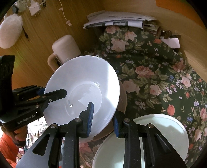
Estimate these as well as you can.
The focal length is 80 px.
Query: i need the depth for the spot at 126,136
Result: 0.065 metres.
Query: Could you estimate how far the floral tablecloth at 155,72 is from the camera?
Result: 0.200 metres.
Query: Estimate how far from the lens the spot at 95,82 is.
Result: 0.159 metres.
